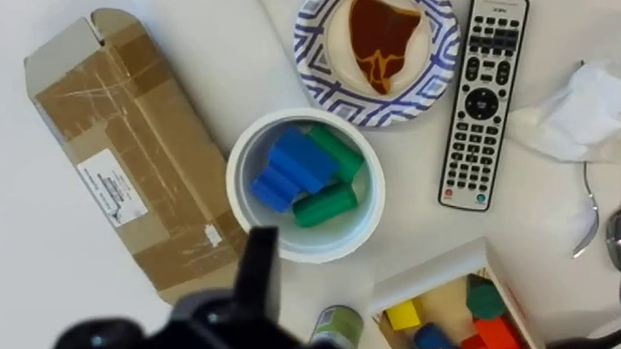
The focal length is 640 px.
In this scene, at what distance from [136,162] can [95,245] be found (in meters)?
0.165

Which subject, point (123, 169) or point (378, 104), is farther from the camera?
point (123, 169)

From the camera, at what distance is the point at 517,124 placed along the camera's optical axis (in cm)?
59.7

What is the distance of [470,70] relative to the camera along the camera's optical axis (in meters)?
0.580

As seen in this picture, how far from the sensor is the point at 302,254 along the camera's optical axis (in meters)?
0.632

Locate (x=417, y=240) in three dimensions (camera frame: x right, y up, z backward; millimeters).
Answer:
(112, -69, -664)

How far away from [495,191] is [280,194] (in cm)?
21.3

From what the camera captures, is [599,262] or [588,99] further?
[599,262]

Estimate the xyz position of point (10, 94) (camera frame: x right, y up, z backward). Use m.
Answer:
(-0.334, 0.089, -0.723)

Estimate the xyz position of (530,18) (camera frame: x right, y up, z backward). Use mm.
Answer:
(201, 142, -577)

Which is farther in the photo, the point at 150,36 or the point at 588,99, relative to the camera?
the point at 150,36

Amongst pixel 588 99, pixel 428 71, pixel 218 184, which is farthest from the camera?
pixel 218 184

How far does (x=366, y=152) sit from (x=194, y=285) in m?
0.244

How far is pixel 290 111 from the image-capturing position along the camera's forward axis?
0.592m

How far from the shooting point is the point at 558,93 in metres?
0.571

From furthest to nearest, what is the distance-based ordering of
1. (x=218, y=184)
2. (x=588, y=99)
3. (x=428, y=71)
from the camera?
(x=218, y=184) > (x=428, y=71) > (x=588, y=99)

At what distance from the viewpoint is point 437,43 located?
0.576 m

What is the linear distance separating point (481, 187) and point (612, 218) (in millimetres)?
130

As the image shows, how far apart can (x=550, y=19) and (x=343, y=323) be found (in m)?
0.367

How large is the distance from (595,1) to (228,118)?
0.368 metres

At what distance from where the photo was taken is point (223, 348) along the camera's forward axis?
106mm

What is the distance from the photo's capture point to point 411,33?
591 millimetres

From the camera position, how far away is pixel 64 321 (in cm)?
80.3
